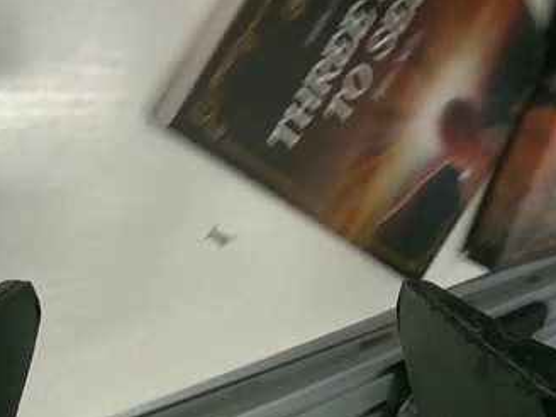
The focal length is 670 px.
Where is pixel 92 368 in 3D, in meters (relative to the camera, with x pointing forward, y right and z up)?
(0.236, -0.068, -0.059)

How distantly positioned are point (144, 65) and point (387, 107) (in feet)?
0.388

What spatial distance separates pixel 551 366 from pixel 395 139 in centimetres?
21.0

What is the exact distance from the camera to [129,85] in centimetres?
19.9

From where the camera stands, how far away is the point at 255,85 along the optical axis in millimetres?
225

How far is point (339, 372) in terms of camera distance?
366mm

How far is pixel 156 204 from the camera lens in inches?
8.87

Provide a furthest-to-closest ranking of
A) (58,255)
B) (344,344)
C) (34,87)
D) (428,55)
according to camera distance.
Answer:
1. (344,344)
2. (428,55)
3. (58,255)
4. (34,87)

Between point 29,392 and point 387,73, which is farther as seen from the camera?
point 387,73

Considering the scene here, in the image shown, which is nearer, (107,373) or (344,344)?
(107,373)

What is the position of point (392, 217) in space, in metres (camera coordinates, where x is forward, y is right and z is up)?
(0.322, 0.054, -0.005)

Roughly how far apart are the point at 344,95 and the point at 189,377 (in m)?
0.133

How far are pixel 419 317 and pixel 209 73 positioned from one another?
115mm

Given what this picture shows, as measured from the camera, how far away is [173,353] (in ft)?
0.865

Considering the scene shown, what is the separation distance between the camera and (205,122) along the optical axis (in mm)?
220

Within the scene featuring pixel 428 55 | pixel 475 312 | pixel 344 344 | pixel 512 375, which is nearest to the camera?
pixel 512 375

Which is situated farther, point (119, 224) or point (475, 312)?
point (119, 224)

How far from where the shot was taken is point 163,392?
269 mm

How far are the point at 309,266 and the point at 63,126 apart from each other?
14.8cm

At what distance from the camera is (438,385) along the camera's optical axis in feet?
0.396

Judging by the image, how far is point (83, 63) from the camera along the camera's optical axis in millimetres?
185

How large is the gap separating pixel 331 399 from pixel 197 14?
0.239 metres

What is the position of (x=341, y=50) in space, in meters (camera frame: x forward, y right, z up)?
(0.246, 0.023, 0.058)
